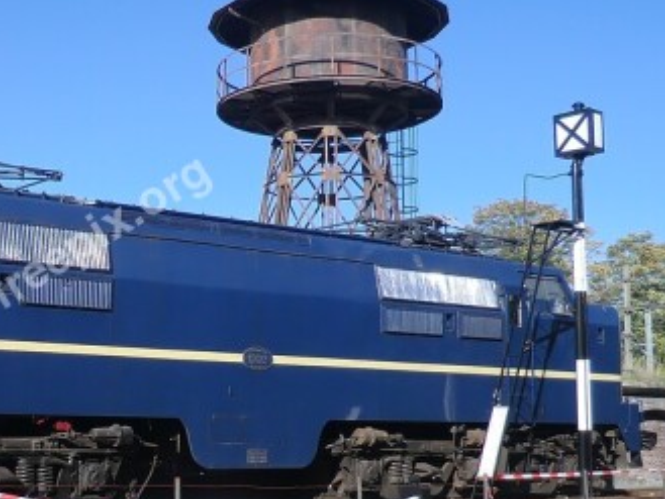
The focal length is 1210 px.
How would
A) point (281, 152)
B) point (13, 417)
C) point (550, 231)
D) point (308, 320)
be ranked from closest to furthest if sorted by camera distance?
point (13, 417)
point (308, 320)
point (550, 231)
point (281, 152)

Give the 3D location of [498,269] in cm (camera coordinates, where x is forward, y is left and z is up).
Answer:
(2163, -282, -37)

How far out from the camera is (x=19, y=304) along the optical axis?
47.1ft

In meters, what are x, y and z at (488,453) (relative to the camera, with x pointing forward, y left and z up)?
(17.08, -2.11, -2.82)

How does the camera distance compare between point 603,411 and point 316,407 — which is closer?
point 316,407

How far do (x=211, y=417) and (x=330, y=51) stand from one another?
58.8 ft

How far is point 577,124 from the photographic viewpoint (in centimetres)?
1986

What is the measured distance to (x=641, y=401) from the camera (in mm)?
33925

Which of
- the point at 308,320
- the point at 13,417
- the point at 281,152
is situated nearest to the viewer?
the point at 13,417

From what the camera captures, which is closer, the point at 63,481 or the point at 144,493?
the point at 63,481

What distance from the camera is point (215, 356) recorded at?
16.4m

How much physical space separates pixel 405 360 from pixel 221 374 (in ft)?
12.4

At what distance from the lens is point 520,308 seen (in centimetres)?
2162

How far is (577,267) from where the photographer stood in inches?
758

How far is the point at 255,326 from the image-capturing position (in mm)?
16983

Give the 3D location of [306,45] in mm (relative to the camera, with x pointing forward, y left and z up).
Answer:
(32746, 743, 5415)

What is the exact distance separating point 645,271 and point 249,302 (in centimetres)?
4821

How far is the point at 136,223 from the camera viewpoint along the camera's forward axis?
53.3 feet

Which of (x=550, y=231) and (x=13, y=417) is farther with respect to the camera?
(x=550, y=231)

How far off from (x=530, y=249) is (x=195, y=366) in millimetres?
7215

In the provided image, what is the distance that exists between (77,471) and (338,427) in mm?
5064

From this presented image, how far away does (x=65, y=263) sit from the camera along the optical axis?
14935mm

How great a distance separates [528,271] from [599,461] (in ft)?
14.0
